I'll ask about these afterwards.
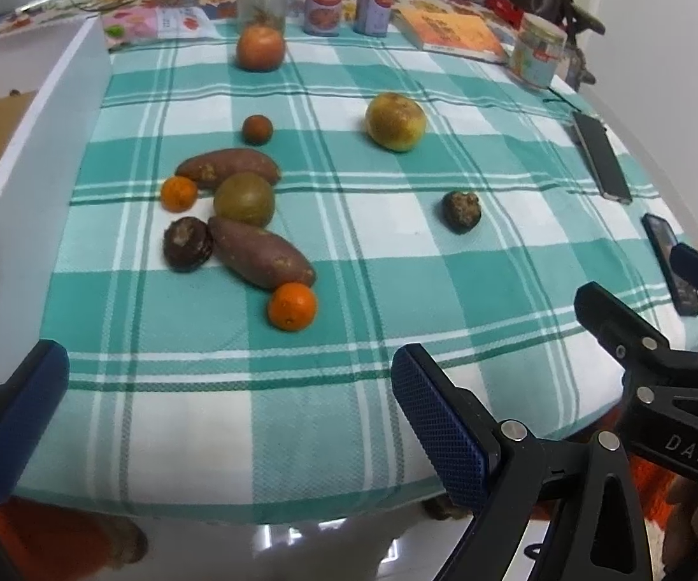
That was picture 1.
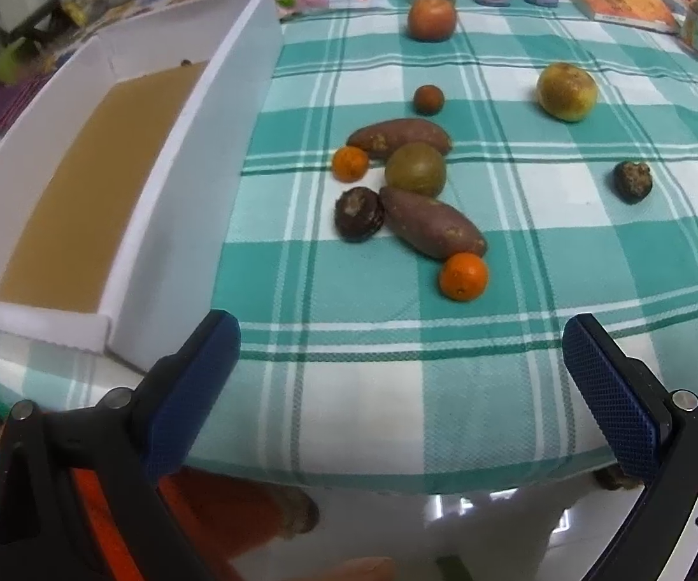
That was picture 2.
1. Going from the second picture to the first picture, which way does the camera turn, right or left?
right
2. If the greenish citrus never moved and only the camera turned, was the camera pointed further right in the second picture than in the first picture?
no
